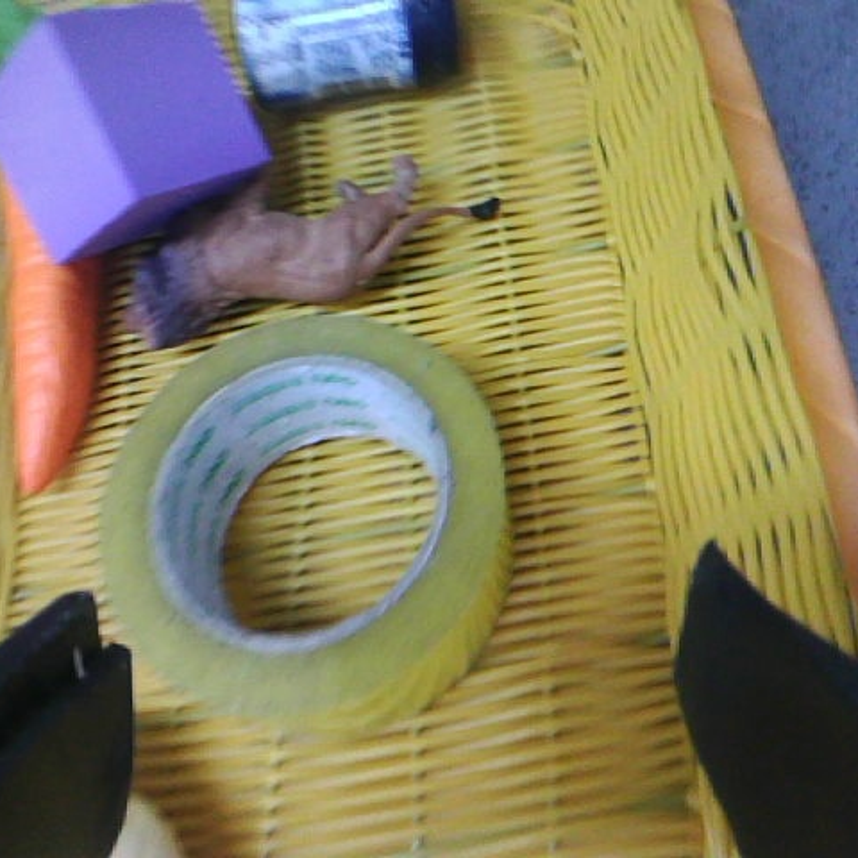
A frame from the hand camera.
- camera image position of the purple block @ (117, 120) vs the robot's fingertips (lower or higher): Higher.
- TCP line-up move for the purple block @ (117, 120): Left 8.3 cm and up 5.8 cm.
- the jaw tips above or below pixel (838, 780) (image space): Above.
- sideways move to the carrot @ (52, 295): Left 11.7 cm.
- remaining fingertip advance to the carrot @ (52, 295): 20.2 cm.
